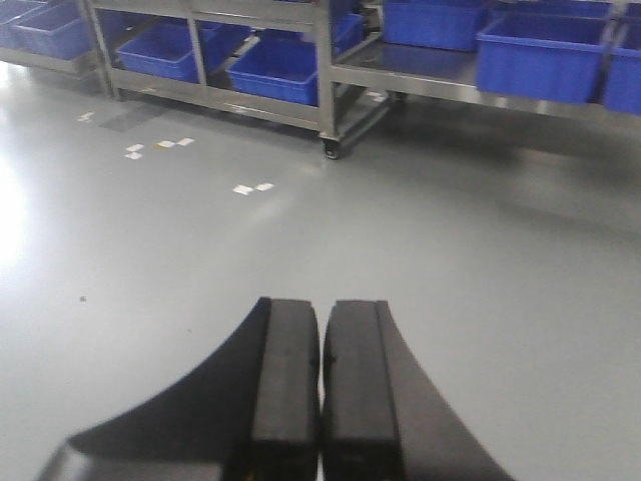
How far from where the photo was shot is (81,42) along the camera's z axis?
255.5 centimetres

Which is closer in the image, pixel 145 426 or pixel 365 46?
pixel 145 426

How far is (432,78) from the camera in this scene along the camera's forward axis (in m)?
1.676

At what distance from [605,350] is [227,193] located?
49.69 inches

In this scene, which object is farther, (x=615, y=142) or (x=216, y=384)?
(x=615, y=142)

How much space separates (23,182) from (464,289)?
5.536 feet

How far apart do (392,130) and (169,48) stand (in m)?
1.265

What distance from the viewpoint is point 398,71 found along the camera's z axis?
1749mm

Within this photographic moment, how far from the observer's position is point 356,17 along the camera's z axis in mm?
2314

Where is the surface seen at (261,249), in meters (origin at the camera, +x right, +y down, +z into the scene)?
(-0.153, 0.099, 1.556)

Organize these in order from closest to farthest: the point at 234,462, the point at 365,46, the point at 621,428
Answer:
the point at 234,462 < the point at 621,428 < the point at 365,46

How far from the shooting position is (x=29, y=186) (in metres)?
1.920

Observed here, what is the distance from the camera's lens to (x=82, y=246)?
1599mm

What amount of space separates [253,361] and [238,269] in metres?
1.402

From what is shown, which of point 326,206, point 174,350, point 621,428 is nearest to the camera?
point 621,428

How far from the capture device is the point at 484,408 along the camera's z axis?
1.075m

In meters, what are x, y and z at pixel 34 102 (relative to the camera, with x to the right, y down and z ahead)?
(-1.461, -0.607, 2.638)

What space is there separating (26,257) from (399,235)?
1178mm

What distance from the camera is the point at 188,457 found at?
6.9 cm

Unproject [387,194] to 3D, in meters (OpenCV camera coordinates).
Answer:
(0.277, -0.082, 1.787)

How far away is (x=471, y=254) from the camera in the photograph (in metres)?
1.496

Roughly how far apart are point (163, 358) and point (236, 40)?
1824 mm
